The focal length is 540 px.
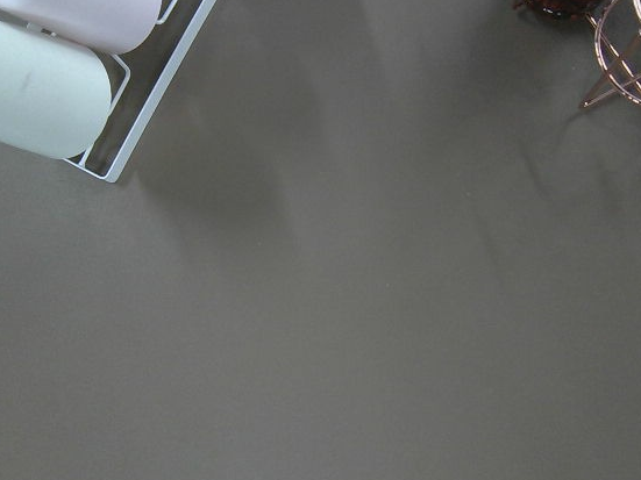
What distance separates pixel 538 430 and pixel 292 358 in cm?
17.5

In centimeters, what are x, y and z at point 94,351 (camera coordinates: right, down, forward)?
(-17.4, 8.6, 42.2)

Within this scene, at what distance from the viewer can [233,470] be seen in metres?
0.395

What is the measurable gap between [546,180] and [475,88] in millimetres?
85

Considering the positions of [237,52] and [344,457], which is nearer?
[344,457]

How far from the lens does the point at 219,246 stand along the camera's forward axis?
41.5 centimetres

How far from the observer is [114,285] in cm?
42.5

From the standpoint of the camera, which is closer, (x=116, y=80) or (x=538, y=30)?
(x=538, y=30)

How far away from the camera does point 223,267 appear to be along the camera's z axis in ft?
1.353

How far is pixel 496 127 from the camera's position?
1.281ft

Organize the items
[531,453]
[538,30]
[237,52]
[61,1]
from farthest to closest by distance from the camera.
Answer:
[237,52], [538,30], [531,453], [61,1]

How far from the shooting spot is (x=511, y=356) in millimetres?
372

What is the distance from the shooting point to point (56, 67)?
0.310m

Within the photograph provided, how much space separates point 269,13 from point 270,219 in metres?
0.166

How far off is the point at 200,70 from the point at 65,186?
0.144 meters

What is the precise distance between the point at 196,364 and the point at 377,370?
135 mm

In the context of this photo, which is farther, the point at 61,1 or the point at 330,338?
the point at 330,338

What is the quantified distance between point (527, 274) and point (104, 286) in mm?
318

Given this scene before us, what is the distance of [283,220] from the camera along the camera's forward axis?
409mm

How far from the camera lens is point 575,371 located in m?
0.365

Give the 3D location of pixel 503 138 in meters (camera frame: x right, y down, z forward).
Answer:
(0.132, -0.073, 0.389)

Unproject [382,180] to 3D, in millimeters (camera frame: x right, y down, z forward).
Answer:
(46, -44, 400)

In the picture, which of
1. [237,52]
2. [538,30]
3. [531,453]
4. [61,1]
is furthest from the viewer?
[237,52]
